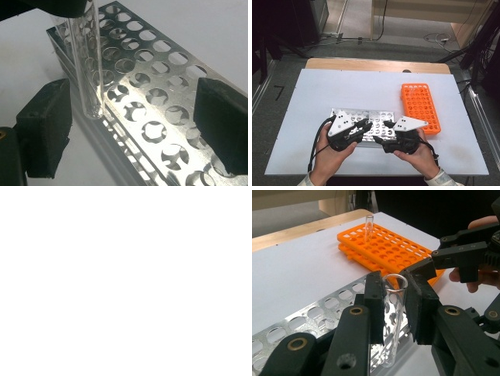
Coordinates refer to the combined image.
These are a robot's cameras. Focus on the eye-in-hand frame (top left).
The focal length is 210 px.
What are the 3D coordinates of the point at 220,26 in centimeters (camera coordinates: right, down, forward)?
(16.3, -11.2, 35.4)

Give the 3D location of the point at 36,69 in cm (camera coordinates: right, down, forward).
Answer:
(-13.1, -3.5, 30.9)

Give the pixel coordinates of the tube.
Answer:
(88, 76)

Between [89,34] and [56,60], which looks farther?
[56,60]

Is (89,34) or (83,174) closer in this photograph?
(89,34)

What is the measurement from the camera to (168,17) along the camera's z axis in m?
0.377

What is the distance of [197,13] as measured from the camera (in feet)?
1.254

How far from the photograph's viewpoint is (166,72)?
0.191 meters

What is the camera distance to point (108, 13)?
26.0 cm

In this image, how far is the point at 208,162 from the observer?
13.9cm

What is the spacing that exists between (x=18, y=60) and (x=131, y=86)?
22.7 cm

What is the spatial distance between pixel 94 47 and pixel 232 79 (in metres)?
0.238

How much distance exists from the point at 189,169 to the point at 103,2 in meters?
0.378

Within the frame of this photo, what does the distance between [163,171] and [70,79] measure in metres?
0.189

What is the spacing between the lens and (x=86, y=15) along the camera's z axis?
0.284 feet

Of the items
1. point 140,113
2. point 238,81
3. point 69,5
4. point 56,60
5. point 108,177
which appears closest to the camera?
point 69,5

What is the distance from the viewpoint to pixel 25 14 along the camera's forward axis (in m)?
0.411

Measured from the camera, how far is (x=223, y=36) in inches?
13.28
